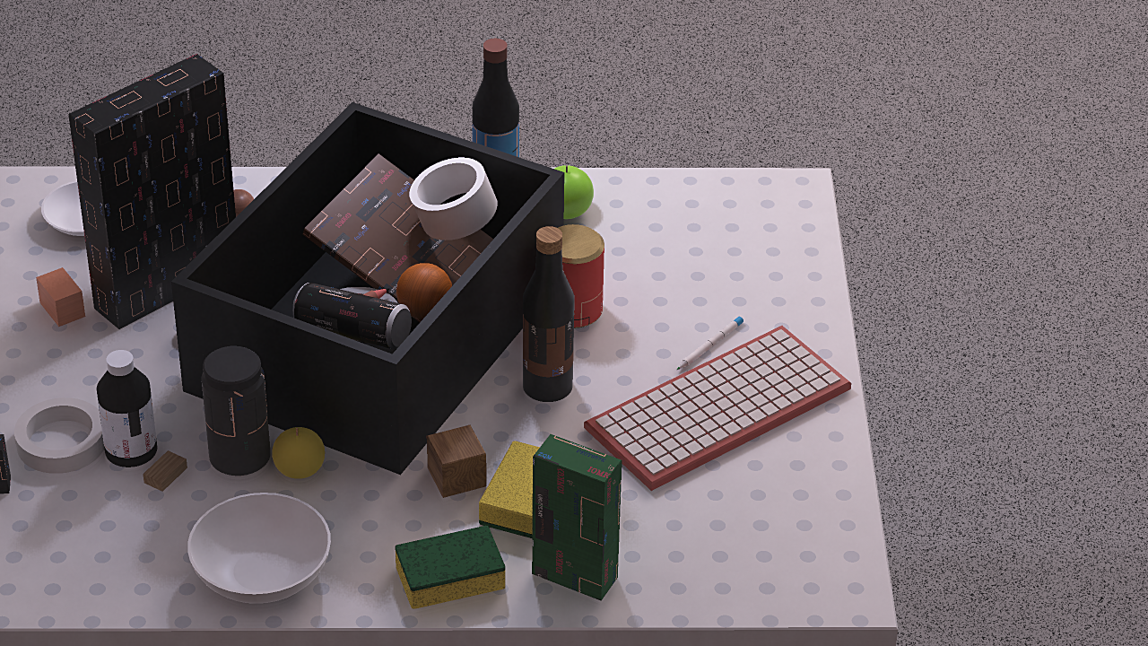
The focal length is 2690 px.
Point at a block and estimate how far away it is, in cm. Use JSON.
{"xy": [456, 460], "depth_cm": 304.4}
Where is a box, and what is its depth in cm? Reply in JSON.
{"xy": [152, 184], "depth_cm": 320.0}
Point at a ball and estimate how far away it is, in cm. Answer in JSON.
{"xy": [421, 288], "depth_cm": 315.9}
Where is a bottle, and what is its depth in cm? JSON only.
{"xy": [126, 412], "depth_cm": 304.9}
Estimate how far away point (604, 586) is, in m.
2.946
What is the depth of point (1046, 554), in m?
4.024
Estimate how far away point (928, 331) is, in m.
4.410
